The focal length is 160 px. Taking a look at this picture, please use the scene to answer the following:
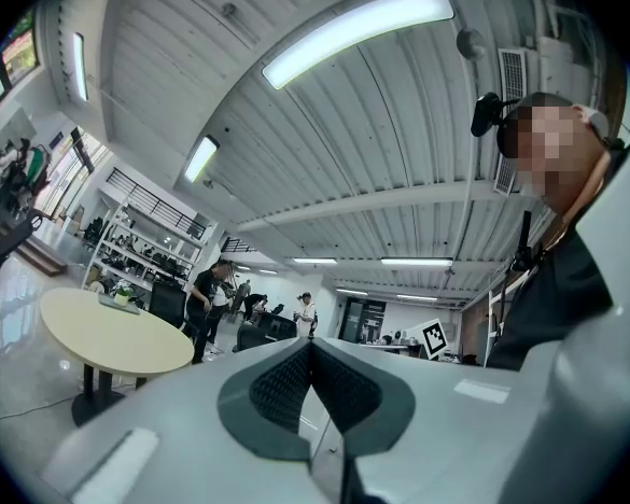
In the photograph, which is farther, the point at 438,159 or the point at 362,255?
the point at 362,255

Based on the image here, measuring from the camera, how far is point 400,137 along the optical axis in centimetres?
127.2

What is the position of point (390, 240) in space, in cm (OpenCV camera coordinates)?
(140.4, -21.4, 288.0)

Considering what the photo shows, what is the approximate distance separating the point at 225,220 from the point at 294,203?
2326mm

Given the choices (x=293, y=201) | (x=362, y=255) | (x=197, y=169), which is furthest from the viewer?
(x=362, y=255)

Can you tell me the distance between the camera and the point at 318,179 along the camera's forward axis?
209.0 cm

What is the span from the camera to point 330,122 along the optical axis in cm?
134.5

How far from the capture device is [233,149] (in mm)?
1872

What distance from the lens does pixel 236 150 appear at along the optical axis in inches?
74.29

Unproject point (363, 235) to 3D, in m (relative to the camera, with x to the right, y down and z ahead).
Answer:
(0.909, -0.315, 2.979)

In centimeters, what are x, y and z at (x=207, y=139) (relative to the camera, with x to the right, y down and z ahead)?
(-115.2, -123.5, 135.1)

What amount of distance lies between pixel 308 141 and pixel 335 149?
30.9 centimetres

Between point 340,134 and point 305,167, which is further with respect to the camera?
point 305,167

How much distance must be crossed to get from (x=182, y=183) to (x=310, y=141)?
3233 millimetres

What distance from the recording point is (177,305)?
1.545m

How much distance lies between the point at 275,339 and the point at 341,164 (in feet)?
6.215

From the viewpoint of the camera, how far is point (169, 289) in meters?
1.507

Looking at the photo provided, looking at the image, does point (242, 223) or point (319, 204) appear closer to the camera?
point (319, 204)

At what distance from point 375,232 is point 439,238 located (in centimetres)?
110.7

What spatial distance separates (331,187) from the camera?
217.3 cm

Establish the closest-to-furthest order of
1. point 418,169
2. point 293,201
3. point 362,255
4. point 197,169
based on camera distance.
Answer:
point 418,169 → point 197,169 → point 293,201 → point 362,255

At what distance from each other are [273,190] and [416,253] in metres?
2.933

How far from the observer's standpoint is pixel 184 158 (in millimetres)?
1883
